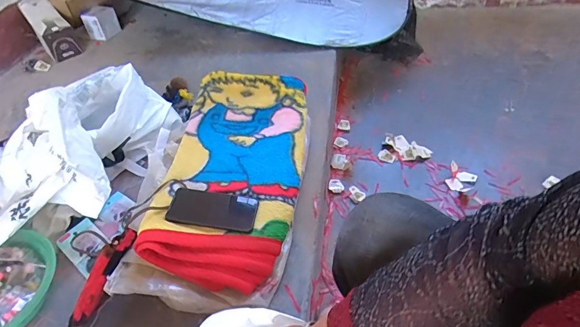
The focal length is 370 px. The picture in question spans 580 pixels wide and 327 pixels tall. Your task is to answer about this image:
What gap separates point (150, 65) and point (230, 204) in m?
0.88

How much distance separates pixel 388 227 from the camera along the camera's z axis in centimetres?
43.2

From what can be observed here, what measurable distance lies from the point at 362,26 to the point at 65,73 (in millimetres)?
1166

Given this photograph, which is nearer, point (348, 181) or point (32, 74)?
point (348, 181)

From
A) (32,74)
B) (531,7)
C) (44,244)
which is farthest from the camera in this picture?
(531,7)

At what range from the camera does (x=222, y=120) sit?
90.5 cm

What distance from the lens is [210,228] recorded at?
0.69m

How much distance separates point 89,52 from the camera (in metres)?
1.54

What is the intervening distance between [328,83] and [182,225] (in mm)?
788

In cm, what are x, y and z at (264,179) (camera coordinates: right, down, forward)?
(-5.4, 3.4, 78.1)

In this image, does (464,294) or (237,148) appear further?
(237,148)

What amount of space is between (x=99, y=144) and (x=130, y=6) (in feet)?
3.57

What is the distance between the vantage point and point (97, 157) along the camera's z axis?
0.81m

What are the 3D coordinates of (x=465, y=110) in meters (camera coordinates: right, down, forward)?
(0.653, -0.196, 1.386)

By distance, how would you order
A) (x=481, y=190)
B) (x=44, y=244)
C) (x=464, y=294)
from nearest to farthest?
(x=464, y=294), (x=44, y=244), (x=481, y=190)

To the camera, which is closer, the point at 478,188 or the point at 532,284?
the point at 532,284

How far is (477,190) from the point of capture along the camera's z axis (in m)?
1.06

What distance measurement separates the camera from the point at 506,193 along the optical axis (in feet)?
3.44

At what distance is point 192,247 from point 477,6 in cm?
201.8

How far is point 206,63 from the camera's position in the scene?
136.2 centimetres

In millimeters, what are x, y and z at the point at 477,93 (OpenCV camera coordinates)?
(710, -266, 1413)

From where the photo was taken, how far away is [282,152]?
32.89 inches

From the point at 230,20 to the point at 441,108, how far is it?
0.86m
